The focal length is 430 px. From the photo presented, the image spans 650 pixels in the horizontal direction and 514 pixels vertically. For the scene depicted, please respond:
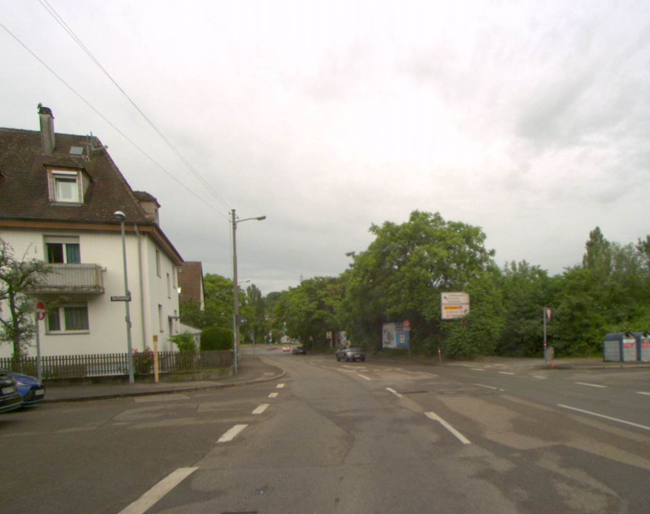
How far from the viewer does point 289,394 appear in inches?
546

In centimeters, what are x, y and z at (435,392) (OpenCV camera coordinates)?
(355, 422, 1277)

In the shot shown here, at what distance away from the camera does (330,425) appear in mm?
8535

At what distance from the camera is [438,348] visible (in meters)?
30.8

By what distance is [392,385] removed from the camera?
49.8 feet

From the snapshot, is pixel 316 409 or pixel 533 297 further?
pixel 533 297

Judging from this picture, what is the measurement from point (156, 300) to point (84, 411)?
35.6ft

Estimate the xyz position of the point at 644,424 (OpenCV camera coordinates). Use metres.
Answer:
(6.07, 3.07, 7.05)

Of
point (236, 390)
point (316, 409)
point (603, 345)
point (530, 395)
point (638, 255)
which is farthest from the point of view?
point (638, 255)

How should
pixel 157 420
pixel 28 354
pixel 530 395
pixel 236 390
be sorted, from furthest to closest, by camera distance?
pixel 28 354
pixel 236 390
pixel 530 395
pixel 157 420

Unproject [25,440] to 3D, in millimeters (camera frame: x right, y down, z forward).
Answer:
(-5611, 3484, 8244)

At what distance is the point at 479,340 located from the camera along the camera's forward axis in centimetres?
2714

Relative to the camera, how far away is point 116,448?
7152 millimetres

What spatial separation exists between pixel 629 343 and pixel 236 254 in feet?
77.1

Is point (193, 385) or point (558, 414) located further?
point (193, 385)

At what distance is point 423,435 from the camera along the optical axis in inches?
276

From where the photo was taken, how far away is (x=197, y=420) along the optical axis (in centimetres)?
958

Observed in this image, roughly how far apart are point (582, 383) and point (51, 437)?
15593 mm

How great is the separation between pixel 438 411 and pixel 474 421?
140 centimetres

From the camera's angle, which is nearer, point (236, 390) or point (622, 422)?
point (622, 422)

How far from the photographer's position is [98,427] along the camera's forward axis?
9240 millimetres

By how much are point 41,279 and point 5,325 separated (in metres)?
2.60

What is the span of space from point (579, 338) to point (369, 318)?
21.0m
